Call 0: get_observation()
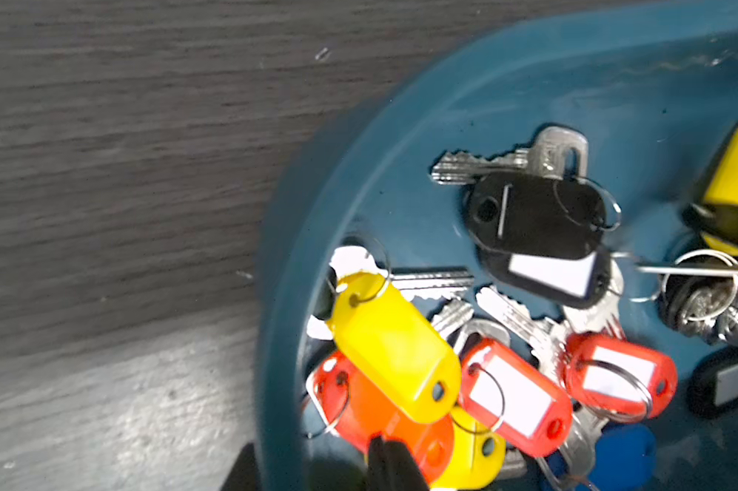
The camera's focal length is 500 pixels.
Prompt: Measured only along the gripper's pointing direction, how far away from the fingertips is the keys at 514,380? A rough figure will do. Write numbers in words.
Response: Thirty-seven millimetres

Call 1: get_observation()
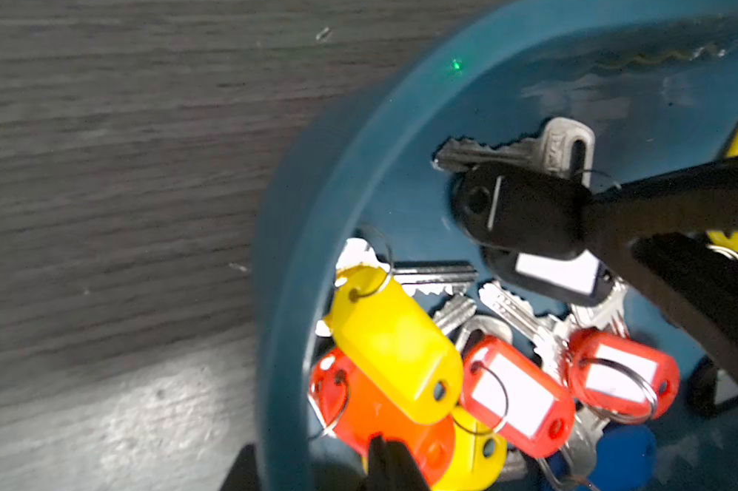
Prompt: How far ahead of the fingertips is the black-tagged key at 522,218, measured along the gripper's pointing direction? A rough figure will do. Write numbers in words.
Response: Forty-five millimetres

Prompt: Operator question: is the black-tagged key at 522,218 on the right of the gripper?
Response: Yes

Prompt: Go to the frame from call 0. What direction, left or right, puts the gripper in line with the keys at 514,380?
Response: Right

